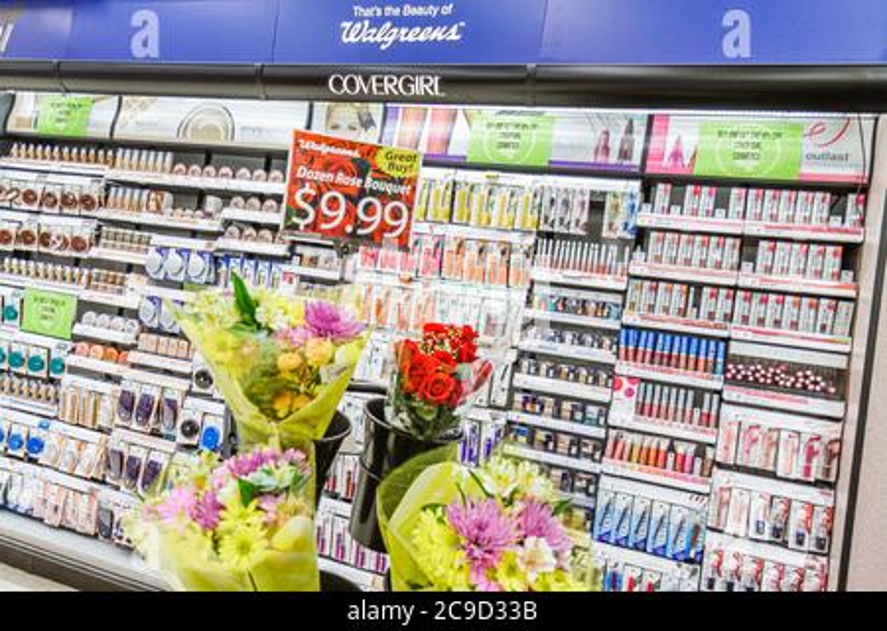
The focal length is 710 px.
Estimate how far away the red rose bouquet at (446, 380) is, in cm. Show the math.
Edge pixels: (436, 322), (436, 438)
Physical size ≈ 24.6 cm
Size in the image = 438 - 322 = 116 px
Distance = focal length · physical size / size in the image = 710 · 24.6 / 116 = 150.6 cm
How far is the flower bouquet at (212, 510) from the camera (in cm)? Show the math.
Edge pixels: (127, 523), (315, 523)
Physical size ≈ 26.0 cm
Size in the image = 315 - 127 = 188 px
Distance = focal length · physical size / size in the image = 710 · 26.0 / 188 = 98.2 cm
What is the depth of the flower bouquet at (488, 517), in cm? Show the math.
Edge pixels: (382, 536), (590, 536)
Physical size ≈ 27.9 cm
Size in the image = 590 - 382 = 208 px
Distance = focal length · physical size / size in the image = 710 · 27.9 / 208 = 95.2 cm
